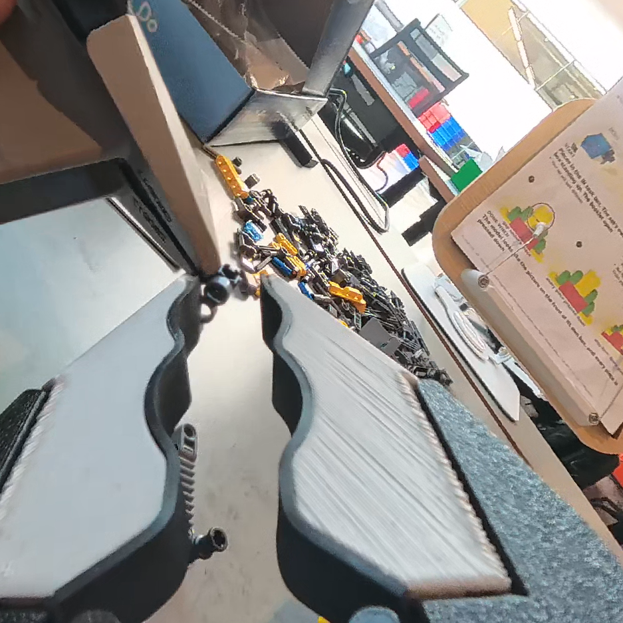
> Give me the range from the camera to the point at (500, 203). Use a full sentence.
In this image, the depth of the point at (500, 203) is roughly 0.586 metres.
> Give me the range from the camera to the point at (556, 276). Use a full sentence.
In this image, the depth of the point at (556, 276) is roughly 0.603 metres.
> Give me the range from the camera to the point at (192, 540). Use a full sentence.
In this image, the depth of the point at (192, 540) is roughly 0.156 metres.
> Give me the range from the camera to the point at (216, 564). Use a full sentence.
In this image, the depth of the point at (216, 564) is roughly 0.178 metres.
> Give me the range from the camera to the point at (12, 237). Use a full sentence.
In this image, the depth of the point at (12, 237) is roughly 0.192 metres.
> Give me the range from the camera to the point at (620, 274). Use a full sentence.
In this image, the depth of the point at (620, 274) is roughly 0.620 metres.
